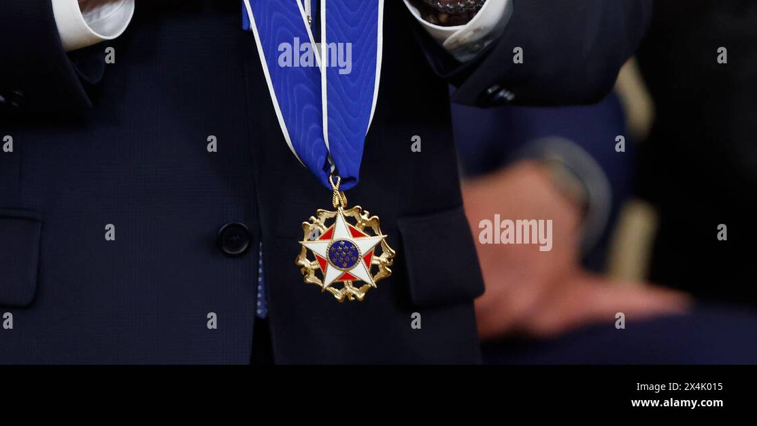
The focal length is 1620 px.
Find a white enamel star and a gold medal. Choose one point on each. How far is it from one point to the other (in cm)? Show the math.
White enamel star: pixel (345, 236), depth ~ 94.9 cm
Gold medal: pixel (344, 249), depth ~ 95.1 cm
Gap in the image plane ~ 0.8 cm
Depth gap = 95.1 - 94.9 = 0.2 cm
Straight-line distance = sqrt(gap in the image plane**2 + depth gap**2) = sqrt(0.8**2 + 0.2**2) = 0.8 cm
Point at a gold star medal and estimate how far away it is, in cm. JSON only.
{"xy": [323, 77], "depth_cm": 93.5}
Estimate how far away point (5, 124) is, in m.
0.974
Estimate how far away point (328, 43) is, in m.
0.939
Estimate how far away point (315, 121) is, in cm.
93.2
